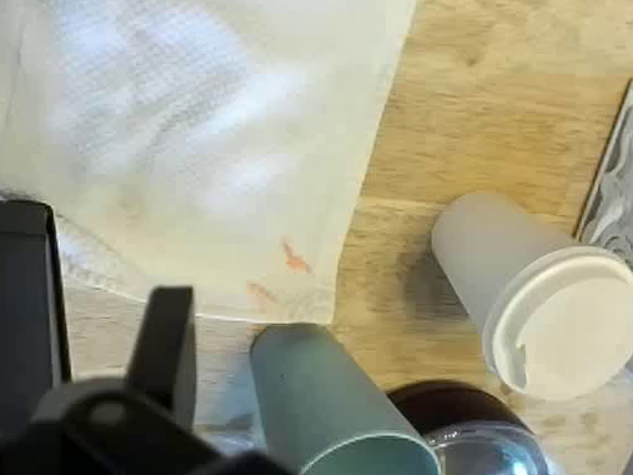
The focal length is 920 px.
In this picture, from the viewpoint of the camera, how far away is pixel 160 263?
0.506 meters

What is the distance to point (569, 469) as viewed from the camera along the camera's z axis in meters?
0.733

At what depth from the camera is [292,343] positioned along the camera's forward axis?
547mm

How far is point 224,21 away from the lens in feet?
1.470

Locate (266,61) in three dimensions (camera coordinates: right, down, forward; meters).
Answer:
(-0.026, -0.090, 0.467)

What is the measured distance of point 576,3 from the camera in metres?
0.510

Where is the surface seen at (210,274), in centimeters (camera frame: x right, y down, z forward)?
(-6.1, 2.1, 52.1)

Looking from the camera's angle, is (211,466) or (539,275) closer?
(211,466)

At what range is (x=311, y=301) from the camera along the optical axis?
1.824ft

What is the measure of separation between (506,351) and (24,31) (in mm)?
287

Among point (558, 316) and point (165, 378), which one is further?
point (558, 316)

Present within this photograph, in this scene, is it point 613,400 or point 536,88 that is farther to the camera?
point 613,400

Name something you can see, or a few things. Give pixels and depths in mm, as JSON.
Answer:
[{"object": "lidded white cup", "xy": [539, 304], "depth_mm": 468}, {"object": "paper towel", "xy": [130, 29], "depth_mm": 435}]

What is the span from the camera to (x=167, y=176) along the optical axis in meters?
0.481

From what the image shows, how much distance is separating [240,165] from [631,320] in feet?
0.726

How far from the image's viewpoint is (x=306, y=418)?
49.2 cm

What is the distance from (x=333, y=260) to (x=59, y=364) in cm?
21.5

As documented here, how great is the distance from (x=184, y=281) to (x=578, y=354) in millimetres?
217
